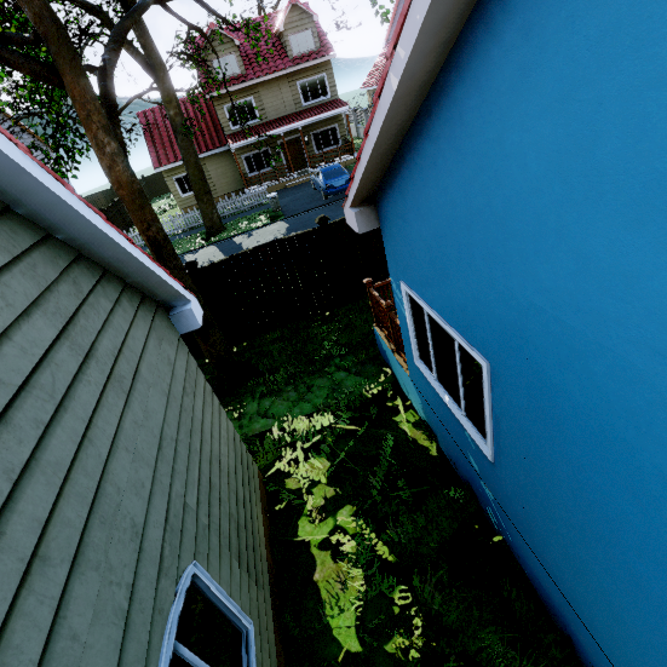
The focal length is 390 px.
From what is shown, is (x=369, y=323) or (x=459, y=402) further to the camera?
(x=369, y=323)

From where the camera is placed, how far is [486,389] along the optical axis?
3638 millimetres

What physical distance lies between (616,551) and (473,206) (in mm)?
2532

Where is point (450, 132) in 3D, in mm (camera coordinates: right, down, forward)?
(822, -1402, 2755)

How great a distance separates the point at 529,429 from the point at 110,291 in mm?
3848

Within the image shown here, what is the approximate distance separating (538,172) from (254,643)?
4636 millimetres

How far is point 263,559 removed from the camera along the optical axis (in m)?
4.95

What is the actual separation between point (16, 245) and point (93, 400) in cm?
110

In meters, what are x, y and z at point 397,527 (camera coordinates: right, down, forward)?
(0.92, 2.78, 5.48)

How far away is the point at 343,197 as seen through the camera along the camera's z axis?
69.8ft

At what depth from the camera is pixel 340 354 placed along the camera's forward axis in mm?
9014

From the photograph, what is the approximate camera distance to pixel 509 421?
347 centimetres

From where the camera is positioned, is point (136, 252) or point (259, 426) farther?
point (259, 426)

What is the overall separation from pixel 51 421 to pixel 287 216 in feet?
66.6

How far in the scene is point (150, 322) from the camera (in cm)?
421

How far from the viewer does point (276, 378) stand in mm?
8805

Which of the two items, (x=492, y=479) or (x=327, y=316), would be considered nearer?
(x=492, y=479)

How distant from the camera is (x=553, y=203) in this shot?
2.04 metres

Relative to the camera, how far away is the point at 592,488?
257cm

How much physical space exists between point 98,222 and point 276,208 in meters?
20.2

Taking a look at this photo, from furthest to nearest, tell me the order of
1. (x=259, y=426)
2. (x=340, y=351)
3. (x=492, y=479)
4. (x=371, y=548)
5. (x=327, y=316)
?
(x=327, y=316) > (x=340, y=351) > (x=259, y=426) > (x=371, y=548) > (x=492, y=479)

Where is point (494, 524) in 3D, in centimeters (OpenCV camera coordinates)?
(208, 247, 494)

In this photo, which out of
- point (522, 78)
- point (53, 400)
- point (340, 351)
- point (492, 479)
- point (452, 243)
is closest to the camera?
point (522, 78)
